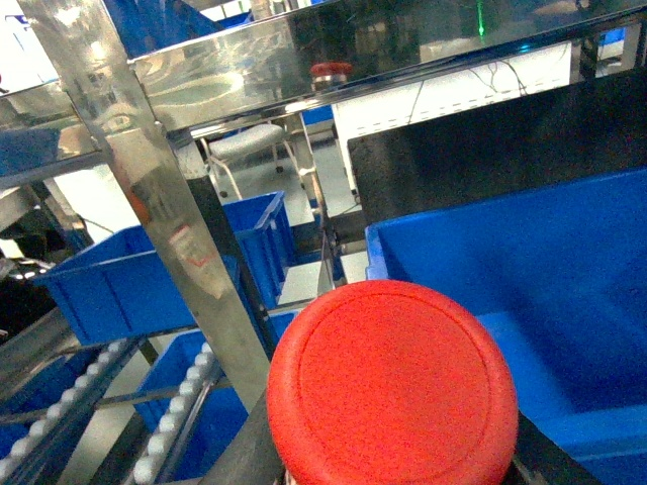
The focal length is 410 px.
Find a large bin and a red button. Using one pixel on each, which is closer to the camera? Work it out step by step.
Large bin: at (560, 325), depth ~ 52.3 cm
Red button: at (391, 389), depth ~ 6.4 cm
Depths: 6.4 < 52.3
Closer to the camera: red button
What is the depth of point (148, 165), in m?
0.219
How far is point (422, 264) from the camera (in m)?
0.537
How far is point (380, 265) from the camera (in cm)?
42.1
